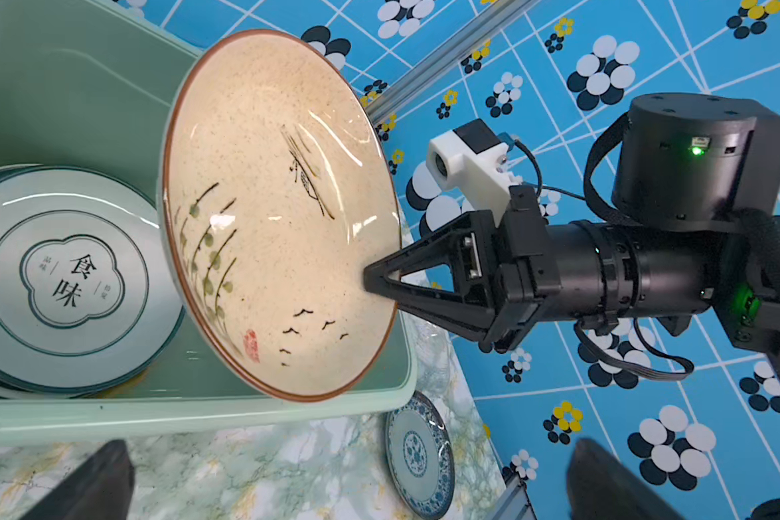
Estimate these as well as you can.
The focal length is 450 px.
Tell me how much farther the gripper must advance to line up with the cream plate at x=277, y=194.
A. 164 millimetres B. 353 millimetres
A
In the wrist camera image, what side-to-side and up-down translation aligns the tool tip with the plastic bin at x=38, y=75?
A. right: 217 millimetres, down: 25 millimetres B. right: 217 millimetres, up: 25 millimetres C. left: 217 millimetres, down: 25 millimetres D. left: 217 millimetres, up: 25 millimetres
D
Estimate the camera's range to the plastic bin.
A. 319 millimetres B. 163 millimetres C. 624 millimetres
A
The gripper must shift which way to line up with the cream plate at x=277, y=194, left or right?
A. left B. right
A
